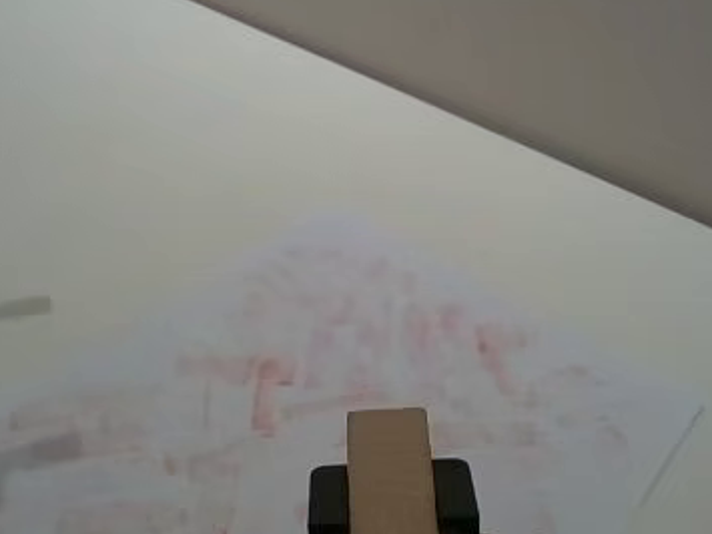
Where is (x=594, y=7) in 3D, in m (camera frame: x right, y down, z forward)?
(0.131, -0.142, 0.433)

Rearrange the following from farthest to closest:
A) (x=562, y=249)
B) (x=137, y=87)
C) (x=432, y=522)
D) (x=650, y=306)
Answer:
(x=137, y=87)
(x=562, y=249)
(x=650, y=306)
(x=432, y=522)

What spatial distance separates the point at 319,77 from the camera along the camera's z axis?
0.540m

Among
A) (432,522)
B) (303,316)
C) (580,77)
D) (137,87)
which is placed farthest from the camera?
(137,87)

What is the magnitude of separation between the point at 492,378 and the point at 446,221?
111mm

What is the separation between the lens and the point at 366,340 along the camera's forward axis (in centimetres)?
34.6

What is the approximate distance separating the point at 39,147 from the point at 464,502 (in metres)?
0.366

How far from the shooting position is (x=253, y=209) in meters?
0.414

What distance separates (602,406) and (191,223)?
0.704 ft

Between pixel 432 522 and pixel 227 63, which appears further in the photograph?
pixel 227 63

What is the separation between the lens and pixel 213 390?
12.41 inches

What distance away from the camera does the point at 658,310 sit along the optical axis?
0.380 meters

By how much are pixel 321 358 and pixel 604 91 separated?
23.9 cm

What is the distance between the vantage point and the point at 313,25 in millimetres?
567

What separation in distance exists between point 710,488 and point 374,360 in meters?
0.143

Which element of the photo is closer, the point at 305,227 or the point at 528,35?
the point at 305,227

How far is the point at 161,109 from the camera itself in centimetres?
48.9

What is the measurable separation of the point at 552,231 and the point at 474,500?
287 mm

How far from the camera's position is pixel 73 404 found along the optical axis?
30.1 centimetres

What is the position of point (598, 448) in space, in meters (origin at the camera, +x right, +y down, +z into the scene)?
(0.097, 0.073, 0.312)

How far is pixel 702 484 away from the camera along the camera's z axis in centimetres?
30.3

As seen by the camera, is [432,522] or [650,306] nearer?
[432,522]

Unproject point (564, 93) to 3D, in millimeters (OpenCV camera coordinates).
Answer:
(124, -103, 468)
